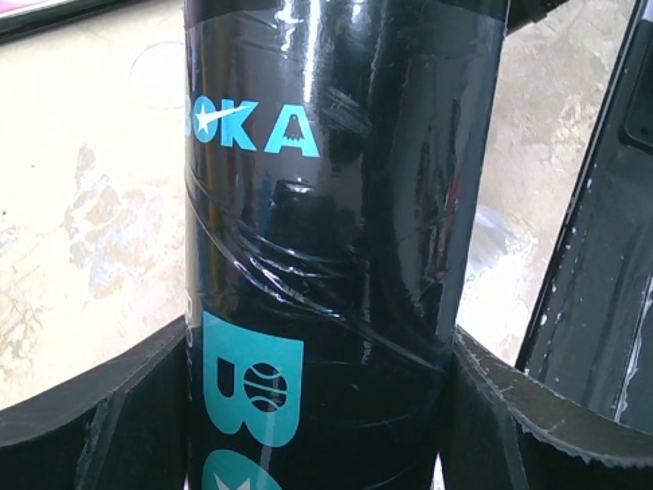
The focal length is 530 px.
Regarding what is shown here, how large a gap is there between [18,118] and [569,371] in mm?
424

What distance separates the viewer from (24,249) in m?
0.355

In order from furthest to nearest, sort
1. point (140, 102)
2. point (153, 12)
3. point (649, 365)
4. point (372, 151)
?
point (153, 12), point (140, 102), point (649, 365), point (372, 151)

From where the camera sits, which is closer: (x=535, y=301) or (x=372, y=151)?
(x=372, y=151)

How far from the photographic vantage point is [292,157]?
8.3 centimetres

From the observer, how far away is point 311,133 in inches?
3.19

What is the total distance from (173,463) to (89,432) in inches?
1.67

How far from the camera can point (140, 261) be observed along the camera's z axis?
0.354 metres

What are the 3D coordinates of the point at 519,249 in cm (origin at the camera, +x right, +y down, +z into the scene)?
(13.6, 0.3, 36.3)

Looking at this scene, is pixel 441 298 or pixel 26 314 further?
pixel 26 314

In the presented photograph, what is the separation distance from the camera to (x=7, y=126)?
1.268ft

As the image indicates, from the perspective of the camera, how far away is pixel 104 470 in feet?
0.274

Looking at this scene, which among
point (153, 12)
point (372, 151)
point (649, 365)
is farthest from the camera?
point (153, 12)

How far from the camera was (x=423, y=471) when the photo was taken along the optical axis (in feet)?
0.356

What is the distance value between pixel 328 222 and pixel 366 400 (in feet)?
0.110

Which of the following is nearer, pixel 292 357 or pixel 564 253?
pixel 292 357

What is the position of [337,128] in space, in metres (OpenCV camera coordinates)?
(0.002, -0.018, 0.080)

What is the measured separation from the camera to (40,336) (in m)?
0.336

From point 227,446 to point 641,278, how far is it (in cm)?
34.3

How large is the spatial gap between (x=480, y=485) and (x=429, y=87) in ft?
0.227

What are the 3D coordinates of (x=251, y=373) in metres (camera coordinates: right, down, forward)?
(-0.013, 0.023, 0.095)

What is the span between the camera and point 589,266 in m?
0.355

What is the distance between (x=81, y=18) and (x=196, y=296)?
40.3cm
